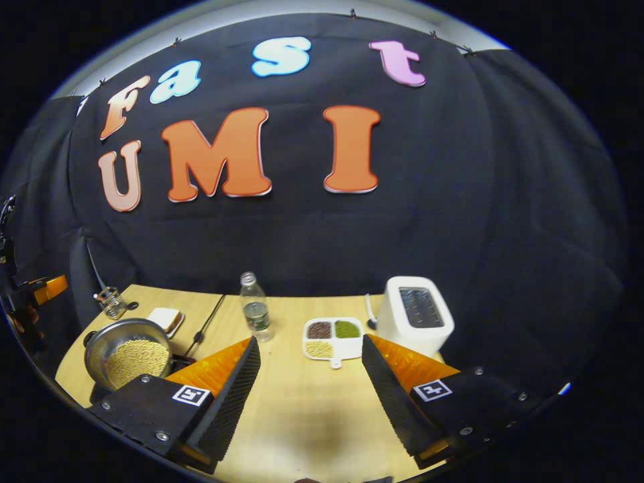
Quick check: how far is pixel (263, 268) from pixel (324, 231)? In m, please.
~0.268 metres
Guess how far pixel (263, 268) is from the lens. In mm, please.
~746 millimetres
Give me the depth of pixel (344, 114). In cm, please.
~51.1 centimetres
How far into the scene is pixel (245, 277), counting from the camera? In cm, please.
~43.8 centimetres
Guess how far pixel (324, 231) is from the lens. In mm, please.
~687 millimetres
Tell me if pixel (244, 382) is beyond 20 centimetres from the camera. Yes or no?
no
